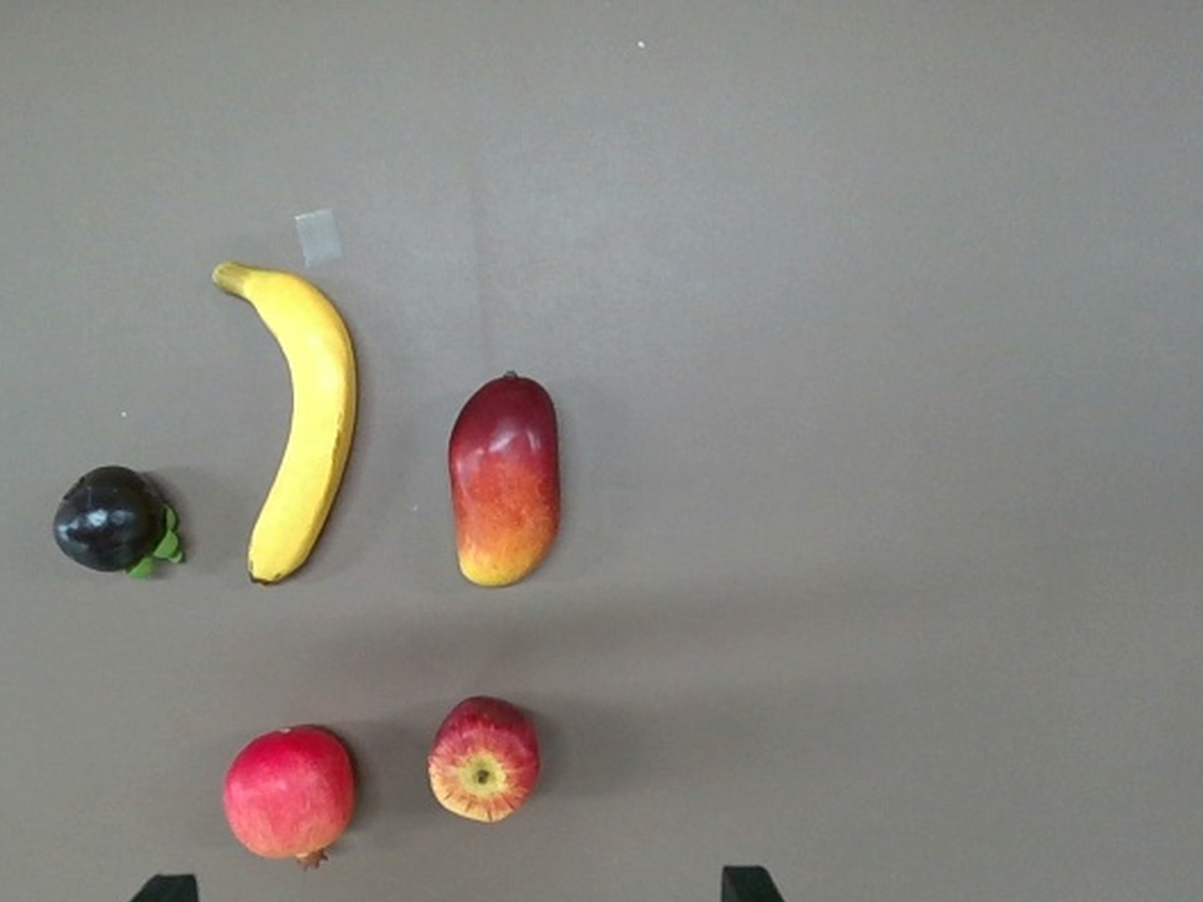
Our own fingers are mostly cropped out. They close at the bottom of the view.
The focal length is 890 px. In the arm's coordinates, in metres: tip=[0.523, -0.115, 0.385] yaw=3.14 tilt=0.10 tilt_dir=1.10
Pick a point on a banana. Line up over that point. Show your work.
Banana: at (308, 417)
Where the gripper would land: (531, 558)
Error right in the picture ≈ -0.127 m
Error up in the picture ≈ 0.082 m
Picture right, in the arm's axes = (cos(yaw), sin(yaw)) = (cos(3.14), sin(3.14)) = (-1.000, 0.002)
Picture up, in the arm's axes = (-sin(yaw), cos(yaw)) = (-0.002, -1.000)
Move = error right · picture right + error up · picture up = -0.127 · (-1.000, 0.002) + 0.082 · (-0.002, -1.000) = (0.127, -0.082) m
New position = tip + move = (0.523, -0.115) + (0.127, -0.082) = (0.650, -0.197) m
Length of the move = √(0.127² + (-0.082)²) = 0.151 m
Lined up to begin with (within 0.02 m)? 0.151 ≥ 0.02, so no
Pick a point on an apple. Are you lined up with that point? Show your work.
Apple: at (484, 759)
Where the gripper would land: (531, 558)
Error right in the picture ≈ -0.029 m
Error up in the picture ≈ -0.116 m
Picture right, in the arm's axes = (cos(yaw), sin(yaw)) = (cos(3.14), sin(3.14)) = (-1.000, 0.002)
Picture up, in the arm's axes = (-sin(yaw), cos(yaw)) = (-0.002, -1.000)
Move = error right · picture right + error up · picture up = -0.029 · (-1.000, 0.002) + (-0.116) · (-0.002, -1.000) = (0.029, 0.116) m
New position = tip + move = (0.523, -0.115) + (0.029, 0.116) = (0.552, 0.001) m
Length of the move = √(0.029² + 0.116²) = 0.120 m
Lined up (within 0.02 m)? 0.120 ≥ 0.02, so no
